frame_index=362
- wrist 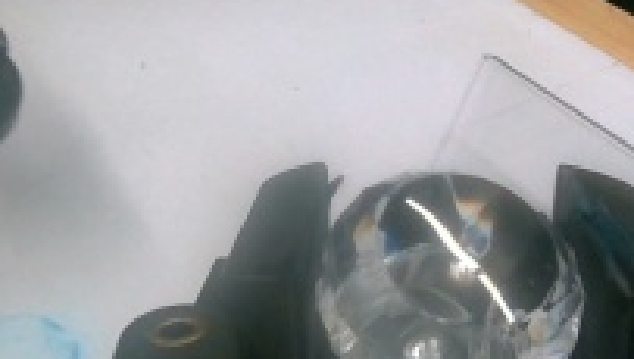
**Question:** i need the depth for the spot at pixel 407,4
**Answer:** The range from the camera to the spot at pixel 407,4 is 0.493 m.

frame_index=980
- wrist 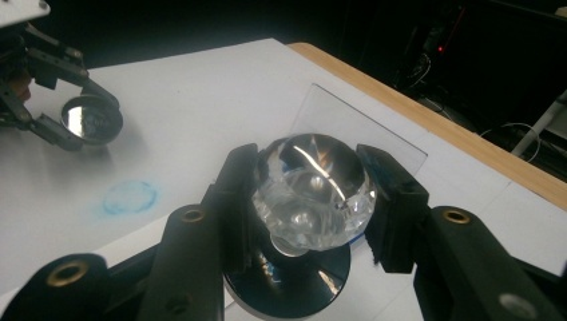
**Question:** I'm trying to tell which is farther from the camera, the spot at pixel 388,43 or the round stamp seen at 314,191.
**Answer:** Seen from the camera, of the spot at pixel 388,43 and the round stamp seen at 314,191 the further one is the spot at pixel 388,43.

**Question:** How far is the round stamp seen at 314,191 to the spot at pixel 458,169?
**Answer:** In the real scene, the round stamp seen at 314,191 and the spot at pixel 458,169 are separated by 0.360 m, point to point.

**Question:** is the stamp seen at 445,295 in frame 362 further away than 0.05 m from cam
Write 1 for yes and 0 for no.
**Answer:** 1

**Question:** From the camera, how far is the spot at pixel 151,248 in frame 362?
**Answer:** The distance between the lens and the spot at pixel 151,248 in frame 362 is 0.312 m.

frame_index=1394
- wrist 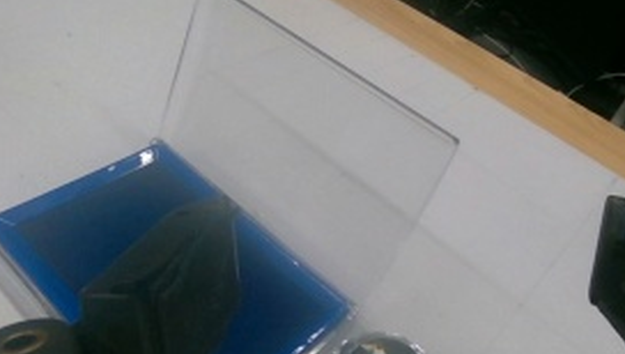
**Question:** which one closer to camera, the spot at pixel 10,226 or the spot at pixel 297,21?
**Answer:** In the comparison between the spot at pixel 10,226 and the spot at pixel 297,21, the closer to the camera is the spot at pixel 10,226.

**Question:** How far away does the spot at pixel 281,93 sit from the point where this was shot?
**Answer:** In this image, the depth of the spot at pixel 281,93 is roughly 0.221 m.

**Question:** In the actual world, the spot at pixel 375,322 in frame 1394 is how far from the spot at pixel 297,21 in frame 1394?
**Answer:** Taking depth into account, the spot at pixel 375,322 in frame 1394 and the spot at pixel 297,21 in frame 1394 are 0.271 m apart.

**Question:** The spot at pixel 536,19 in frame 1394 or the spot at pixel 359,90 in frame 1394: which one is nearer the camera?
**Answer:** The nearer to the camera, of the spot at pixel 536,19 in frame 1394 and the spot at pixel 359,90 in frame 1394, is the spot at pixel 359,90 in frame 1394.

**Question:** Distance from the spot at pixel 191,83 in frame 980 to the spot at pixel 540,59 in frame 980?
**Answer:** The vector from the spot at pixel 540,59 in frame 980 to the spot at pixel 191,83 in frame 980 has a length of 1.640 m.

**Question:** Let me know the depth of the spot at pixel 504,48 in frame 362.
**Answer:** The z-distance from the camera to the spot at pixel 504,48 in frame 362 is 0.448 m.

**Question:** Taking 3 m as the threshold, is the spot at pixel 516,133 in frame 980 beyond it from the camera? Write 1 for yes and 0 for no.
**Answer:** 0

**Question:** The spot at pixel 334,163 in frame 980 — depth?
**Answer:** The z-distance from the camera to the spot at pixel 334,163 in frame 980 is 0.085 m.

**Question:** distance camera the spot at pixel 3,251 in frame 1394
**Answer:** The distance between the camera and the spot at pixel 3,251 in frame 1394 comes out to 0.213 m.

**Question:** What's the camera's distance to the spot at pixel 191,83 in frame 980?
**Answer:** Seen from the camera, the spot at pixel 191,83 in frame 980 lies at a depth of 0.463 m.

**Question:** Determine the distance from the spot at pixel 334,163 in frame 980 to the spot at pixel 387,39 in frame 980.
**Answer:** The 3D distance between the spot at pixel 334,163 in frame 980 and the spot at pixel 387,39 in frame 980 comes to 1.576 m.

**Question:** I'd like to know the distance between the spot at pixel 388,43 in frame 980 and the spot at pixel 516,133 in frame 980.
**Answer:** The 3D distance between the spot at pixel 388,43 in frame 980 and the spot at pixel 516,133 in frame 980 comes to 0.815 m.

